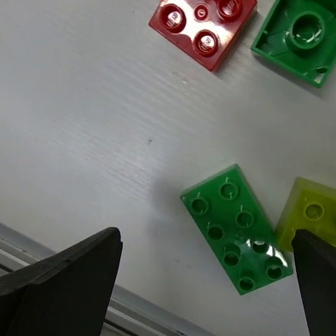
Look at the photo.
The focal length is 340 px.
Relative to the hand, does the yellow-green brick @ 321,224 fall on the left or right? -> Right
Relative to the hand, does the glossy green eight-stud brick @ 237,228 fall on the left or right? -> Right
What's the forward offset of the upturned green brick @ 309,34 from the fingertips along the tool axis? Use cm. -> About 5.0 cm
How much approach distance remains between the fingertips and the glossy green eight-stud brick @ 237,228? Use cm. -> About 1.3 cm
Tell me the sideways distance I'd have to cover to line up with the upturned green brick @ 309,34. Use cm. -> 4.1 cm right
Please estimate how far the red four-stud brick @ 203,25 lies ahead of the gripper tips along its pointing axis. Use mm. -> About 53 mm
